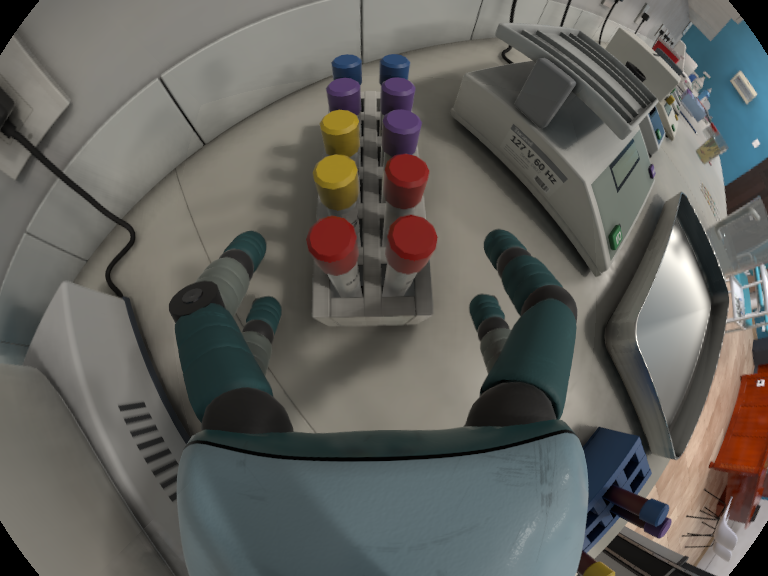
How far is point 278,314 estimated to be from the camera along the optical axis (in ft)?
0.430

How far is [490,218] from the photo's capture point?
0.659 ft

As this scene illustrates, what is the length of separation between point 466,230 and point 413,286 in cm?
8.8

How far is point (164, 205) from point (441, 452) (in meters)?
0.293

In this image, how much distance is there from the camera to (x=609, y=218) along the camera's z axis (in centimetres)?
16.2

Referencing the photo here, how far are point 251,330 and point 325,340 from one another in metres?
0.069

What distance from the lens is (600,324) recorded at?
18.5cm

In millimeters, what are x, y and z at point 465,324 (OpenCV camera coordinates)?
(57, 25, 181)

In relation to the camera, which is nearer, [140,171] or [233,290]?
[233,290]

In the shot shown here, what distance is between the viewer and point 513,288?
0.283ft

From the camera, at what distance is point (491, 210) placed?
0.203 meters

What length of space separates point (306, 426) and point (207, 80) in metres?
0.293

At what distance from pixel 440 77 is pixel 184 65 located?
26.6 centimetres

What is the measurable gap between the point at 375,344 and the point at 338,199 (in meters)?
0.108

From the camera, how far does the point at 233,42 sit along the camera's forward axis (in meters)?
0.134

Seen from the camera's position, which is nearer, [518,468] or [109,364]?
[518,468]

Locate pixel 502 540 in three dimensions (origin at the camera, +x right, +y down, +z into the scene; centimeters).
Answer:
(1.4, 3.0, 2.0)

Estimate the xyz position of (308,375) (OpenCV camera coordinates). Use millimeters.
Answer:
(-50, 58, 169)

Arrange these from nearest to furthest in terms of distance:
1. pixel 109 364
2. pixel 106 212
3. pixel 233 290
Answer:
pixel 233 290, pixel 109 364, pixel 106 212

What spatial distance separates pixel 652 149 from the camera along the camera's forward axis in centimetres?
22.4

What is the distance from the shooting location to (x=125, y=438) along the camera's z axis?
8.8 centimetres

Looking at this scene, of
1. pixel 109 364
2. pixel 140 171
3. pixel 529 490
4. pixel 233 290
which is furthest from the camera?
pixel 140 171
